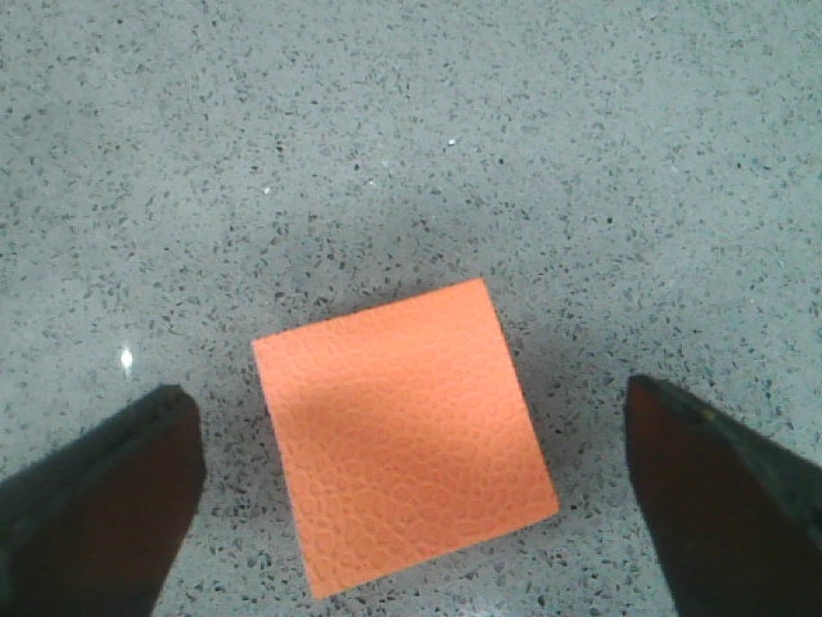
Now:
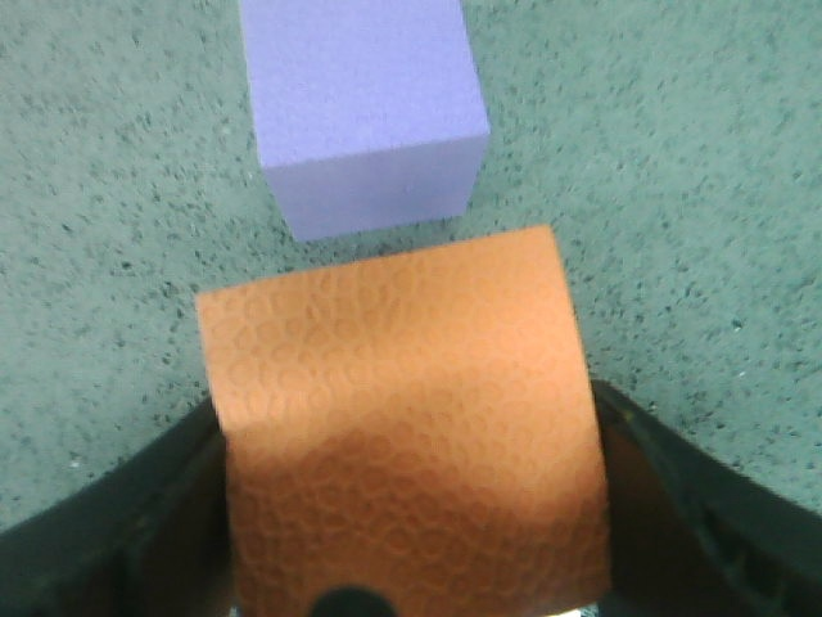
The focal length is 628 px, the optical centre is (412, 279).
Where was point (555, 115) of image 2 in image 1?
[29, 240]
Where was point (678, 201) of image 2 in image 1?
[148, 332]
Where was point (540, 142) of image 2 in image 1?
[5, 271]
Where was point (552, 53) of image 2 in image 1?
[41, 171]
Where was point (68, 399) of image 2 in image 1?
out of view
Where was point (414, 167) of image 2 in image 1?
out of view
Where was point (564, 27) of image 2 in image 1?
[60, 143]
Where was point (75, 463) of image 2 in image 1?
out of view
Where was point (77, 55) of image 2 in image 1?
out of view
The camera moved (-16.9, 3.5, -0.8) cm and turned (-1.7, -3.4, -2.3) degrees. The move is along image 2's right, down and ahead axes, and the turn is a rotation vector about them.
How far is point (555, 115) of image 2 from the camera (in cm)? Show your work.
In image 1: (29, 240)
Lens distortion: small
Corrected for the turn = (29, 240) rotated by (1.7, 3.4, 2.3) degrees = (80, 209)
Disparity in x = 80 − 555 = -475 px
Pixels from centre = 80 − 412 = -332 px
Depth = (focal length × move right − pixels from centre × move ahead) / disparity = (628 × (-16.9) − (-332) × (-0.8)) / (-475) = (-10613.2 − 265.6) / (-475) = -10878.8 / (-475) = 22.9 cm
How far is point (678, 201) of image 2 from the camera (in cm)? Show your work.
In image 1: (148, 332)
Lens distortion: small
Corrected for the turn = (148, 332) rotated by (1.7, 3.4, 2.3) degrees = (190, 303)
Disparity in x = 190 − 678 = -488 px
Pixels from centre = 190 − 412 = -222 px
Depth = (focal length × move right − pixels from centre × move ahead) / disparity = (628 × (-16.9) − (-222) × (-0.8)) / (-488) = (-10613.2 − 177.6) / (-488) = -10790.8 / (-488) = 22.1 cm
